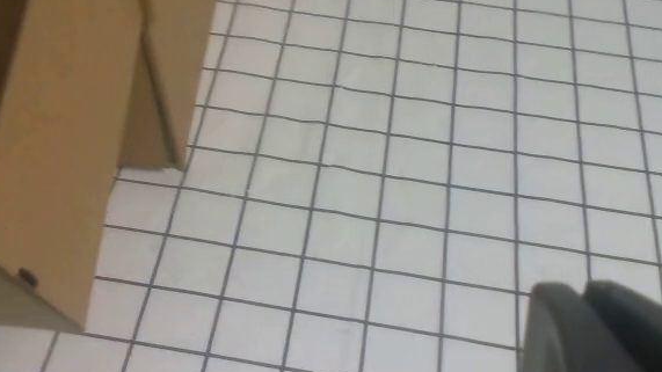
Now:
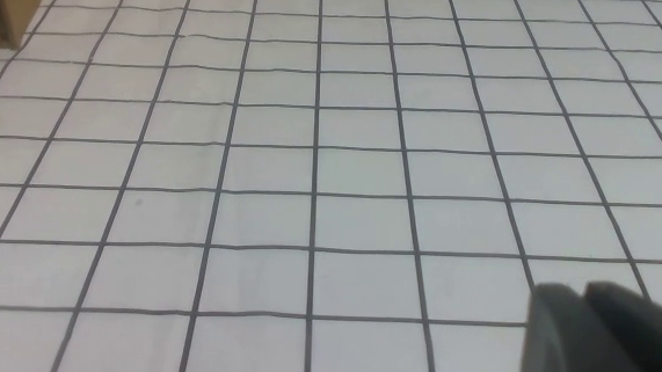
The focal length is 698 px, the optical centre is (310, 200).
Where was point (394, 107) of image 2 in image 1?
[511, 287]
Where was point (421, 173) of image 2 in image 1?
out of view
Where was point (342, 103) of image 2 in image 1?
[465, 276]
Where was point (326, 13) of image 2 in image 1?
[456, 139]
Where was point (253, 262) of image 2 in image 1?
out of view
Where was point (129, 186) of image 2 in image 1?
[287, 365]
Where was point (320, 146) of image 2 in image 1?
[444, 333]
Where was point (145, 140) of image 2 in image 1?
[298, 309]
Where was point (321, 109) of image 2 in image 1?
[446, 283]
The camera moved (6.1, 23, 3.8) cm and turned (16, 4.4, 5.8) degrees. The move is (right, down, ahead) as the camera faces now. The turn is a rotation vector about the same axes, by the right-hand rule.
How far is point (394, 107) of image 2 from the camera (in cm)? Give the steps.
In image 1: (511, 287)
Lens distortion: small
Corrected for the turn = (511, 287) rotated by (-16, -4.4, -5.8) degrees = (485, 473)
Parallax in y = 473 - 107 = 366 px
Pixels from centre = 473 - 200 = 273 px
Depth = (focal length * move down - pixels from centre * move ahead) / parallax = (698 * 23 - 273 * 3.8) / 366 = (16054 - 1037.4) / 366 = 15016.6 / 366 = 41.0 cm
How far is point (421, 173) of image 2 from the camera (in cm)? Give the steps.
In image 1: out of view, so can't triangulate
Estimated depth: about 36.4 cm
